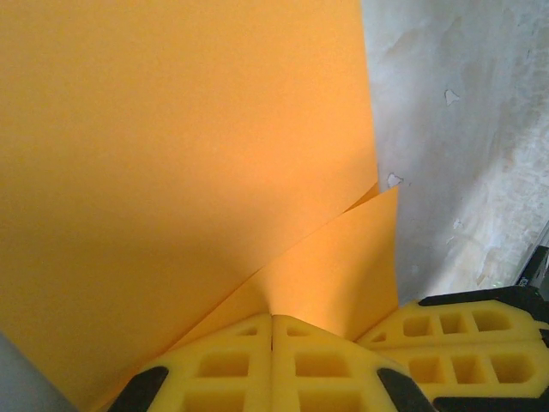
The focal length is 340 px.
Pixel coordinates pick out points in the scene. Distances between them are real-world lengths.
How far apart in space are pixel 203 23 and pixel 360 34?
0.052m

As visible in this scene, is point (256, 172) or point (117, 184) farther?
point (256, 172)

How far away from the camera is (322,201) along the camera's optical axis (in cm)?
10.0

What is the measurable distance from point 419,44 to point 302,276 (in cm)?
9.1

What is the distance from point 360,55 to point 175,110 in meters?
0.061

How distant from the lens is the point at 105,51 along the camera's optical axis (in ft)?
0.176

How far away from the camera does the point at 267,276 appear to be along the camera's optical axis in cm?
9.0

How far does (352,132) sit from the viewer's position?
4.04 inches

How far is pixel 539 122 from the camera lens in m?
0.266

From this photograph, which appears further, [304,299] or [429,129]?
[429,129]

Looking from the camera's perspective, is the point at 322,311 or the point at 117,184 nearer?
the point at 117,184

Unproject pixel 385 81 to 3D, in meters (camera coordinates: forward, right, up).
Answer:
(0.109, 0.038, 0.041)

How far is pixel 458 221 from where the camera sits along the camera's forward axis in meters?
0.185

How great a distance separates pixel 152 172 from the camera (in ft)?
0.207

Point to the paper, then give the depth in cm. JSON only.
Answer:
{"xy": [171, 154], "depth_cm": 6.5}

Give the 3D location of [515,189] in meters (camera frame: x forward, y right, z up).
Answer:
(0.260, 0.192, 0.015)

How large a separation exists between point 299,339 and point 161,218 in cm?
4.1

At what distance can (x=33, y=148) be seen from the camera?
50 millimetres
